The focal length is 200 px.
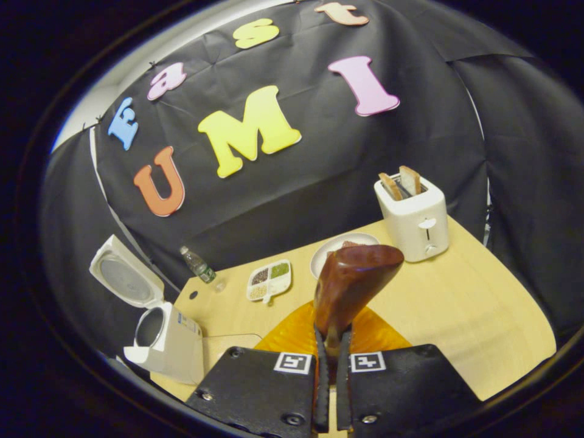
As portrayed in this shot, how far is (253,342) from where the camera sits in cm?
38.4

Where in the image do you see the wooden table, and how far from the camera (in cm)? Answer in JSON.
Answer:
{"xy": [474, 316], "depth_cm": 17.6}

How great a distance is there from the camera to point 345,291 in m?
0.07

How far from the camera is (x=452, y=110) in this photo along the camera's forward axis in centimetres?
45.4

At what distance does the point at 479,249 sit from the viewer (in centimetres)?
27.9

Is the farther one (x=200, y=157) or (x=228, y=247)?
(x=228, y=247)

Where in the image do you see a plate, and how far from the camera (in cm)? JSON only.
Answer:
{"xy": [328, 246], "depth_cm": 58.1}

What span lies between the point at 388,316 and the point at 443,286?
12.9cm

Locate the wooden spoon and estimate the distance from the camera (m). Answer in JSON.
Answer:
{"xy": [350, 286], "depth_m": 0.072}

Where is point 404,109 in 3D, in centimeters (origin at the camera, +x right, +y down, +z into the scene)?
(38.1, -46.3, 51.3)

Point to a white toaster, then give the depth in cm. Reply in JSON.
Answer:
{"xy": [416, 216], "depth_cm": 30.8}

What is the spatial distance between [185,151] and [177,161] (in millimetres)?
66

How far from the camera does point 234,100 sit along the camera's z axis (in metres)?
0.61

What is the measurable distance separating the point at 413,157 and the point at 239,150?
656 mm

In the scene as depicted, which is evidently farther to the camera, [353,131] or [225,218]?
[225,218]

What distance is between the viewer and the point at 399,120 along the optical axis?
537 millimetres

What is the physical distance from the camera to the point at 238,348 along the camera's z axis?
69mm

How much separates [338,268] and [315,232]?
2.302 ft

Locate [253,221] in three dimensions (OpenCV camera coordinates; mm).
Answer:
(-157, 12, 781)

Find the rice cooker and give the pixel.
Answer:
(166, 344)

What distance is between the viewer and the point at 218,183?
742mm
